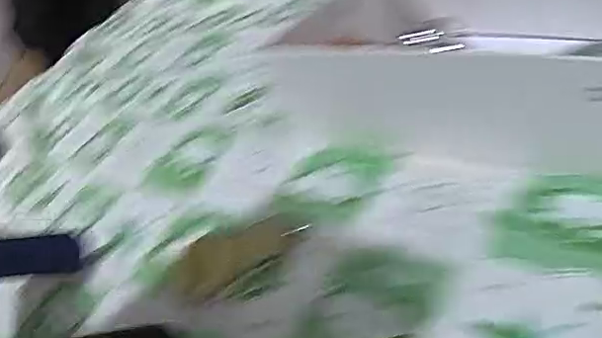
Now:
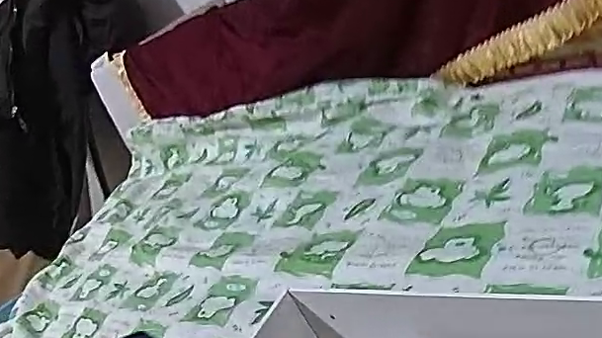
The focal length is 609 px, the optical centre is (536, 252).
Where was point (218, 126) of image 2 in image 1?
out of view
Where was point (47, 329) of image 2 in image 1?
[100, 65]
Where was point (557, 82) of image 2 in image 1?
out of view
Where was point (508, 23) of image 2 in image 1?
out of view
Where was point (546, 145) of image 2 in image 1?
out of view
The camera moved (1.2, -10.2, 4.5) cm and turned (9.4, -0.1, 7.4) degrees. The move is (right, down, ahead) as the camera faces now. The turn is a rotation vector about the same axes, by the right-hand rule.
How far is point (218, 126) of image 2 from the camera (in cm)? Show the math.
Same point in image 1: out of view, so can't triangulate
Depth by eye ≈ 52.0 cm
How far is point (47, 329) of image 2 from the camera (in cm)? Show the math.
Same point in image 1: (100, 65)
Lens distortion: too large to triangulate
Depth by eye ≈ 35.9 cm
